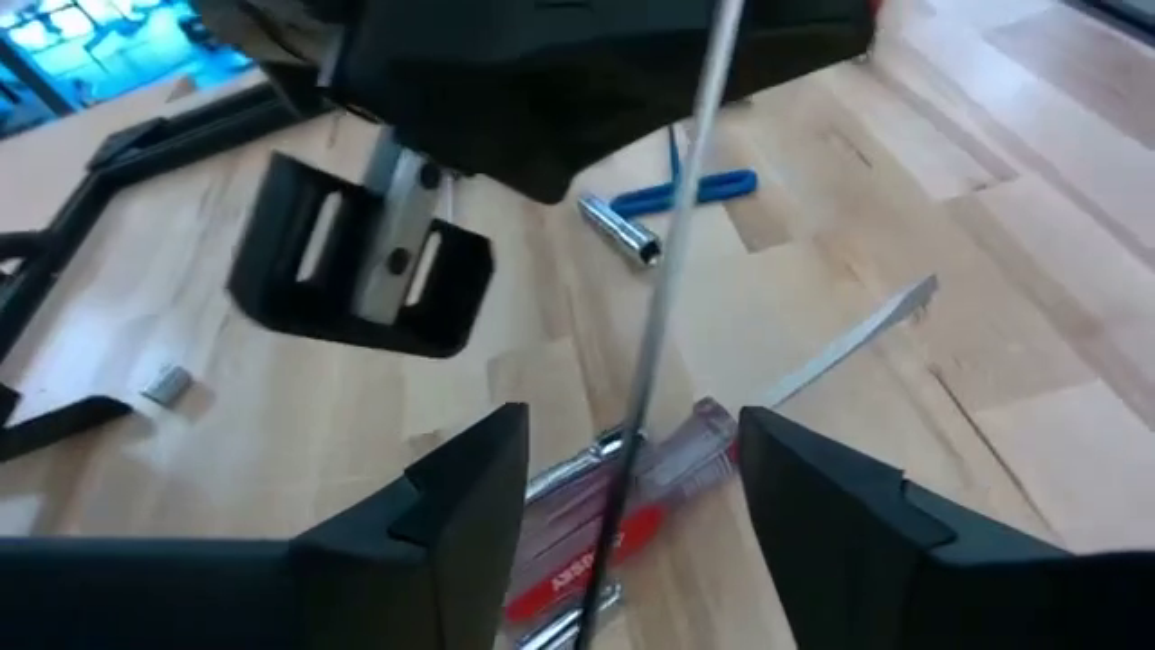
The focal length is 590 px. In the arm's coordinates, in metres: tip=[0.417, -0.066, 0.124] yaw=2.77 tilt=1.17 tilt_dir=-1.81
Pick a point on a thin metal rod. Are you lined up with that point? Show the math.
Thin metal rod: pixel (724, 35)
Going straight down, the gripper lands at: (722, 633)
Offset right in the image ~ 0.029 m
Offset up in the image ~ 0.026 m
Image right, in the arm's axes = (cos(yaw), sin(yaw)) = (cos(2.77), sin(2.77)) = (-0.932, 0.363)
Image up, in the arm's axes = (-sin(yaw), cos(yaw)) = (-0.363, -0.932)
Move = offset right * image right + offset up * image up = 0.029 * (-0.932, 0.363) + 0.026 * (-0.363, -0.932) = (-0.036, -0.014) m
New position = tip + move = (0.417, -0.066) + (-0.036, -0.014) = (0.381, -0.080) m
Length of the move = sqrt((-0.036)**2 + (-0.014)**2) = 0.039 m
Lined up (within 0.02 m)? 0.039 >= 0.02, so no
